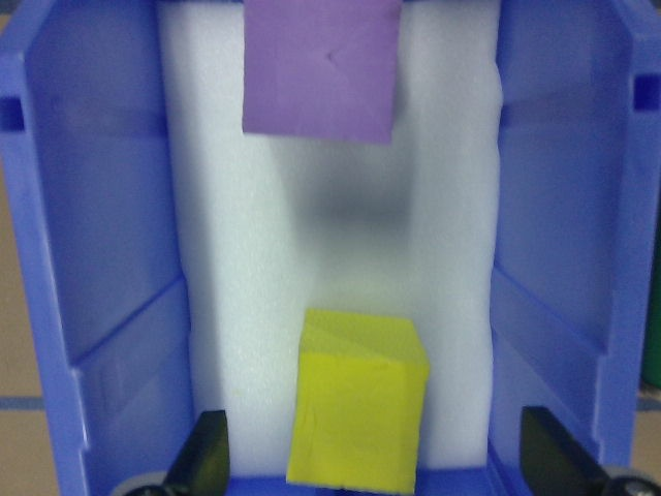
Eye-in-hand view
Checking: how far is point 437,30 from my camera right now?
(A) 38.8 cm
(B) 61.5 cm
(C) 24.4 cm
(C)
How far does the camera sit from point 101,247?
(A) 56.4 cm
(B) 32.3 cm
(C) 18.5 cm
(C)
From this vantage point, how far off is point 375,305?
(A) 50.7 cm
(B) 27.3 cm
(B)
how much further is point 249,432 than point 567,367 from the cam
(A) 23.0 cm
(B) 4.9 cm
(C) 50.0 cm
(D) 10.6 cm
(D)
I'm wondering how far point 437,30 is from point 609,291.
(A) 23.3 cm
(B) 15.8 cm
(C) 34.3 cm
(B)
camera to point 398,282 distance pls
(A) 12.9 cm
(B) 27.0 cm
(B)
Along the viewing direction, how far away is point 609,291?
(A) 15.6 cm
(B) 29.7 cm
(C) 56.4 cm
(A)
